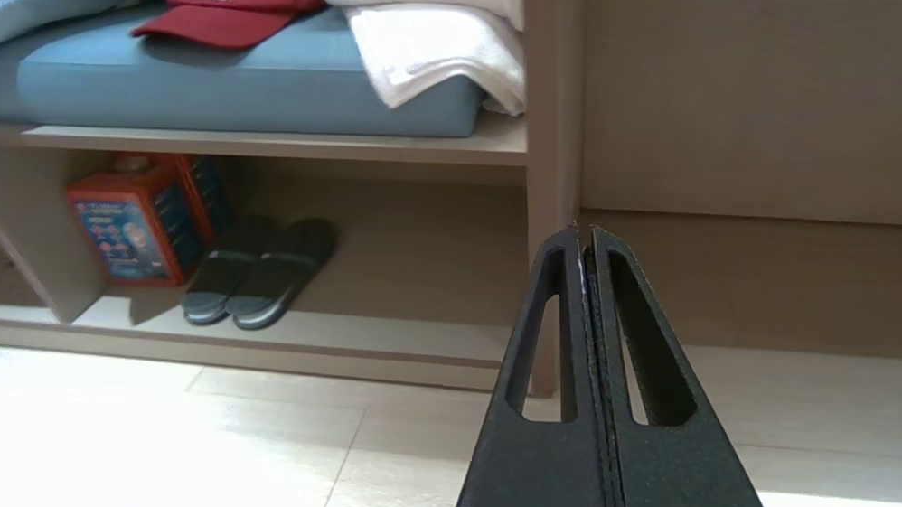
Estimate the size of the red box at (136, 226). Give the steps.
Real span ≈ 20.0 cm
Edges: (118, 173), (157, 284)
Span in pixels = √((157 − 118)² + (284 − 173)²) = 118 px
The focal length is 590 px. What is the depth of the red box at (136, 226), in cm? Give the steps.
Distance from the camera = focal length × real span ÷ span in pixels = 590 × 20.0 ÷ 118 = 100.0 cm
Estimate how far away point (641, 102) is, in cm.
115.5
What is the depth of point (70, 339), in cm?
100.4
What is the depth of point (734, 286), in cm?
111.2
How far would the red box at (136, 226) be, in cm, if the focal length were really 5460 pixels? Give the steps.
Distance from the camera = focal length × real span ÷ span in pixels = 5460 × 20.0 ÷ 118 = 925.4 cm
